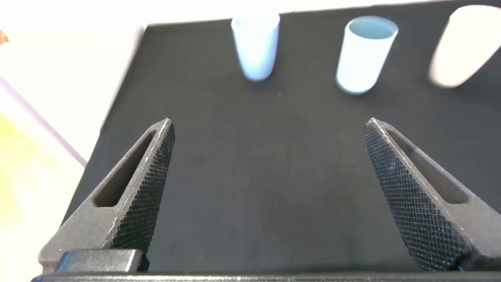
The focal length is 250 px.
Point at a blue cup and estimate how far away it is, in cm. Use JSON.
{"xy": [256, 45], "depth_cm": 41.2}
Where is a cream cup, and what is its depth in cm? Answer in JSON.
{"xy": [463, 45], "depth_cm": 36.1}
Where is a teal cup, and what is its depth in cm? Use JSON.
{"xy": [364, 53], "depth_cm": 37.3}
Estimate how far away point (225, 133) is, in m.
0.408
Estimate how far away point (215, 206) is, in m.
0.329
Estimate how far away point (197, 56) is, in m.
0.561
